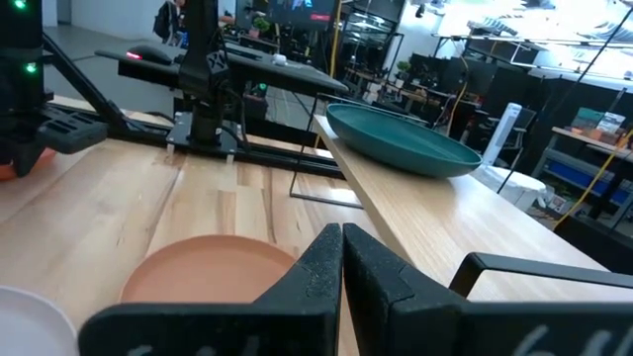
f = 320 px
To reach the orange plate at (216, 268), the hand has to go left.
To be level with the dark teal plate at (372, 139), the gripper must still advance 22.7 cm.
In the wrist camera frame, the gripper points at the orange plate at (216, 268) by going down.
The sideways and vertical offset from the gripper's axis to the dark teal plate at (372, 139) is 4.8 cm to the right and 2.1 cm down.
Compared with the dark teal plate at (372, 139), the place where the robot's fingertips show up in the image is lower.
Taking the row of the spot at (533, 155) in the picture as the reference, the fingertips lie below it.
